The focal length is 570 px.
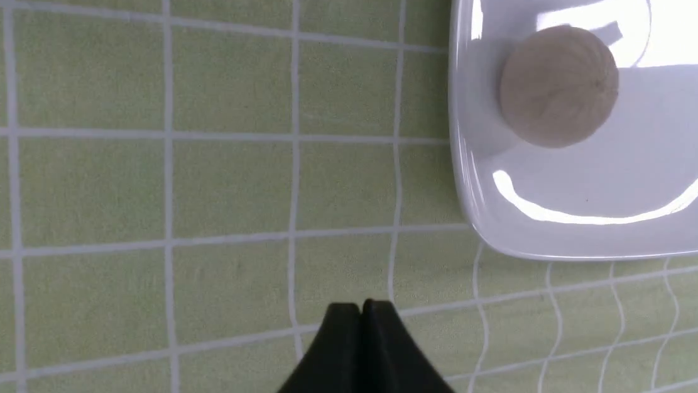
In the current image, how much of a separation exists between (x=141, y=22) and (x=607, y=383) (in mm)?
309

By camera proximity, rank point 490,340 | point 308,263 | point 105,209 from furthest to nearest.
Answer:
1. point 490,340
2. point 308,263
3. point 105,209

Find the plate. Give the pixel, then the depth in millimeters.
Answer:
(601, 171), 299 millimeters

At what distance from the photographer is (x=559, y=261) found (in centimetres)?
29.9

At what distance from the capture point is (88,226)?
0.636ft

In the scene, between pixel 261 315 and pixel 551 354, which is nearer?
pixel 261 315

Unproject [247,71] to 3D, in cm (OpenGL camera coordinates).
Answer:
(-3.8, 4.7, -21.2)

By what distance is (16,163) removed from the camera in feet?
0.596

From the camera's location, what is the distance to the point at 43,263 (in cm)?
18.9

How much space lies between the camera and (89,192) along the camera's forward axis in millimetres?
193

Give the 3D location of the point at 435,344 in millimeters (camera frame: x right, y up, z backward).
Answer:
(41, -70, -269)

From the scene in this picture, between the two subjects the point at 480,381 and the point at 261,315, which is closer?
the point at 261,315

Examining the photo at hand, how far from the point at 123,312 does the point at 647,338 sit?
296mm

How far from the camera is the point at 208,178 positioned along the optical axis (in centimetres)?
21.1

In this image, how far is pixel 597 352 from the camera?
323mm

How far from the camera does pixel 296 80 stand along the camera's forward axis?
0.222 meters

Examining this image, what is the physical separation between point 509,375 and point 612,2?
195 mm

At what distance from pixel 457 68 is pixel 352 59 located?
47mm
